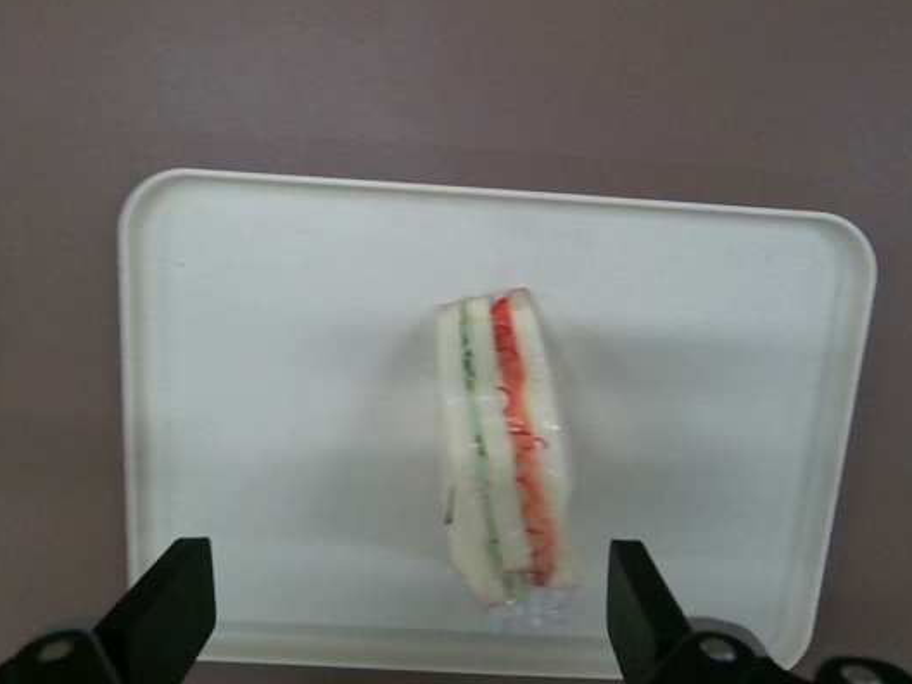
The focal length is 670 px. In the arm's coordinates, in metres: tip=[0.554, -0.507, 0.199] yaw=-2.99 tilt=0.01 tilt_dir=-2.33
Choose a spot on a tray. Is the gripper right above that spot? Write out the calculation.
Tray: at (282, 297)
Spot straight below the gripper: (436, 376)
Error right in the picture ~ -0.079 m
Error up in the picture ~ 0.042 m
Picture right, in the arm's axes = (cos(yaw), sin(yaw)) = (cos(-2.99), sin(-2.99)) = (-0.989, -0.151)
Picture up, in the arm's axes = (-sin(yaw), cos(yaw)) = (0.151, -0.989)
Move = error right * picture right + error up * picture up = -0.079 * (-0.989, -0.151) + 0.042 * (0.151, -0.989) = (0.084, -0.030) m
Goal = tip + move = (0.554, -0.507) + (0.084, -0.030) = (0.638, -0.537) m
Distance to move = sqrt(0.084**2 + (-0.030)**2) = 0.089 m
Lined up (within 0.02 m)? 0.089 >= 0.02, so no
